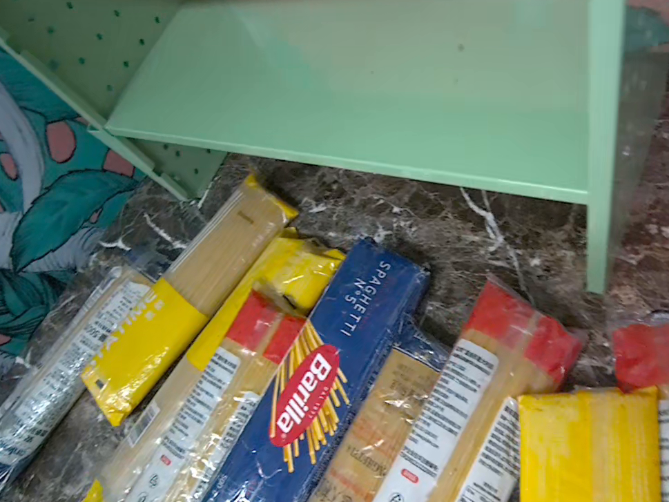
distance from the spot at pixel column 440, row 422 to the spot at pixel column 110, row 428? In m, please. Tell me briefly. approx 0.374 m
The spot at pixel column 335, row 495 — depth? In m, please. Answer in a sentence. Its depth is about 0.333 m.
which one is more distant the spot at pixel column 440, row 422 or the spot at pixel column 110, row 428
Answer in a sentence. My answer is the spot at pixel column 110, row 428.
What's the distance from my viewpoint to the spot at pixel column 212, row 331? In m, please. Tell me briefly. 0.479 m from the camera.
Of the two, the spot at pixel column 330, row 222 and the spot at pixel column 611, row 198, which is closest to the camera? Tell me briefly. Should be the spot at pixel column 611, row 198.
